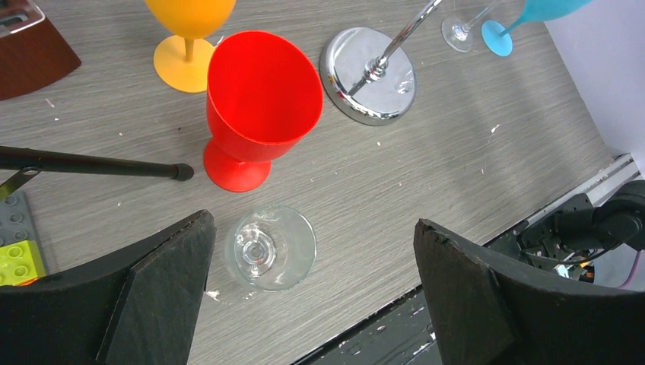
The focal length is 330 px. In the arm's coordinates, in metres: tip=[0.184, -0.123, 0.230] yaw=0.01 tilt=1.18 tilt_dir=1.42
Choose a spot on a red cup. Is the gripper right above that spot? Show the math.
Red cup: at (265, 87)
Spot straight below the gripper: (243, 253)
Gap right in the picture ≈ -0.007 m (measured parallel to the ground, though from here the point appears right of the landing spot)
Gap up in the picture ≈ 0.131 m
Picture right, in the arm's axes = (cos(yaw), sin(yaw)) = (cos(0.01), sin(0.01)) = (1.000, 0.010)
Picture up, in the arm's axes = (-sin(yaw), cos(yaw)) = (-0.010, 1.000)
Move = gap right · picture right + gap up · picture up = -0.007 · (1.000, 0.010) + 0.131 · (-0.010, 1.000) = (-0.008, 0.131) m
Target = tip + move = (0.184, -0.123) + (-0.008, 0.131) = (0.176, 0.008) m
Length of the move = √((-0.008)² + 0.131²) = 0.131 m
Lined up (within 0.02 m)? 0.131 ≥ 0.02, so no
